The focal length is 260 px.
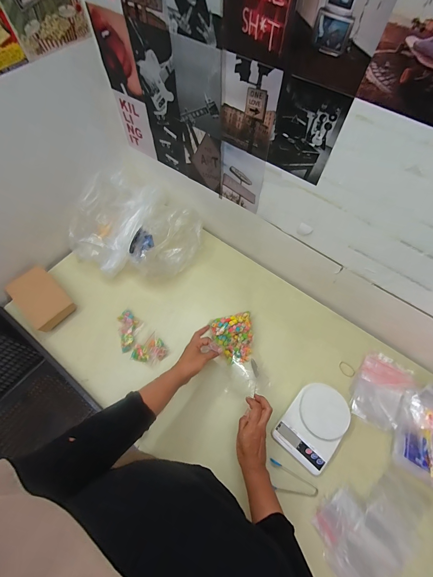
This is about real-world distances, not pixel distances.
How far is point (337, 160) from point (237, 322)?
425 millimetres

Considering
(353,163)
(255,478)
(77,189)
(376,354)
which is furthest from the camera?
(77,189)

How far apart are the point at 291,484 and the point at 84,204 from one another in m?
0.946

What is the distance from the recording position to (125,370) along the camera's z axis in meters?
0.700

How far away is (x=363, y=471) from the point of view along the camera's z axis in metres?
0.589

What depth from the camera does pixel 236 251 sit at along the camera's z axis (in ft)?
2.848

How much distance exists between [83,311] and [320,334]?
0.710 m

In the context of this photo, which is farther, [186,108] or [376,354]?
[376,354]

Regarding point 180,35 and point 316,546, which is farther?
point 316,546

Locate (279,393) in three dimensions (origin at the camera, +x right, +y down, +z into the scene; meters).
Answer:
(0.162, 0.269, 0.665)

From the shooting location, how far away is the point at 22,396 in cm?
92.0

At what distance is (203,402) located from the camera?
0.653m

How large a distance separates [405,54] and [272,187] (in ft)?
1.032

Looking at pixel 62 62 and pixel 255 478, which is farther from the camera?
pixel 62 62

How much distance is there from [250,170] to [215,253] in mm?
314

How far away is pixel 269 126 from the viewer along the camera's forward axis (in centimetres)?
48.6

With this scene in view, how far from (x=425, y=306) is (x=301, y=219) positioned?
1.079ft

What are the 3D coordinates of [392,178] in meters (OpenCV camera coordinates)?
(0.286, -0.179, 0.419)

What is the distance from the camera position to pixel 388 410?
63.9cm

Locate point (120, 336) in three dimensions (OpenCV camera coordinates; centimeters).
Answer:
(-27.0, 13.6, 72.9)

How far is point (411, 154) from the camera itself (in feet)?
1.239

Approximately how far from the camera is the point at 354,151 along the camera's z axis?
425 millimetres

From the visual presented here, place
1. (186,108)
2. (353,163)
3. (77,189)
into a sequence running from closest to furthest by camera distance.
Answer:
(353,163) → (186,108) → (77,189)
